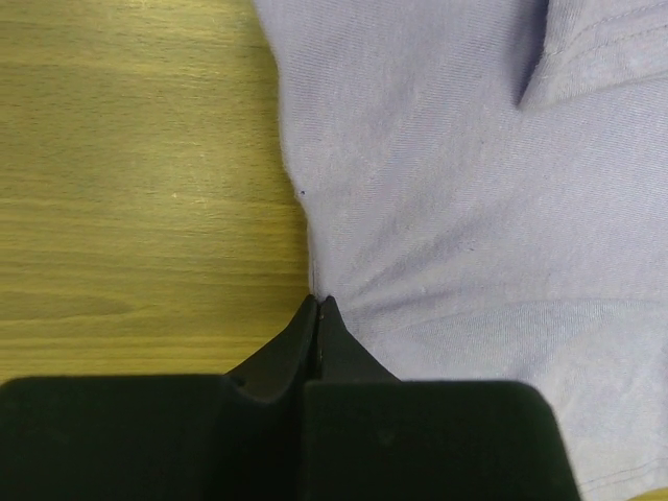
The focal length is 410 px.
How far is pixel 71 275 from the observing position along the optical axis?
14.5 centimetres

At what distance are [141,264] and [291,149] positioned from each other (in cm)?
6.9

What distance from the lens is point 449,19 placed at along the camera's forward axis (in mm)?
118

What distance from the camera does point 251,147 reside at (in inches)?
5.14

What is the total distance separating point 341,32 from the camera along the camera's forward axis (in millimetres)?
115

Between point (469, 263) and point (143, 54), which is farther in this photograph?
point (469, 263)

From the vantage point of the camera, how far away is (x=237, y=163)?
132 mm

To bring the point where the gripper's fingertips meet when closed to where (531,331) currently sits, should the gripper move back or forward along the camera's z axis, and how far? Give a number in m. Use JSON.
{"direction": "forward", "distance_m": 0.024}

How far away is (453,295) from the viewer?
6.33 inches

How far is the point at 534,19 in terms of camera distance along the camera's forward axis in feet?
0.394

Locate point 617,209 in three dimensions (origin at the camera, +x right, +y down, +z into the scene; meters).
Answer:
(0.106, -0.018, 0.153)

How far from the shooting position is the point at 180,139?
12.7 cm

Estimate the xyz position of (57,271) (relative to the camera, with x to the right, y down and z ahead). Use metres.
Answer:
(-0.099, 0.005, 0.143)

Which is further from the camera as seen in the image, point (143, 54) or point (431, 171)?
point (431, 171)

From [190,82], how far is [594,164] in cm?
13.9

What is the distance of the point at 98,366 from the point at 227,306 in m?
0.061

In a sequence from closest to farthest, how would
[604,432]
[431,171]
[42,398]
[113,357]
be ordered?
[42,398], [431,171], [113,357], [604,432]

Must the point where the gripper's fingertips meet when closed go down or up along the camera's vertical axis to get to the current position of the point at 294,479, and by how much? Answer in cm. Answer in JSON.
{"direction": "down", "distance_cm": 2.1}

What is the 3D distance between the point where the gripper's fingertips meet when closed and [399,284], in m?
0.030

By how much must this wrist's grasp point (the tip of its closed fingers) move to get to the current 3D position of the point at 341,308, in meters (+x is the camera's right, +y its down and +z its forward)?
(0.008, 0.004, 0.006)

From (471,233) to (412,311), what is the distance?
0.125 ft

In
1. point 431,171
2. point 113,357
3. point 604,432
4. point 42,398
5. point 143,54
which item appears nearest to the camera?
point 42,398

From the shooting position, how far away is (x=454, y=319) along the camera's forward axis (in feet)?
0.548

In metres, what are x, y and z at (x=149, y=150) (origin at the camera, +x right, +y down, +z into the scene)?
(-0.059, -0.033, 0.128)

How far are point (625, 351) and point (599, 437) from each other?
6.0cm

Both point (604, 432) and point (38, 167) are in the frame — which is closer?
point (38, 167)

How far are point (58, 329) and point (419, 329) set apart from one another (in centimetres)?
14.0
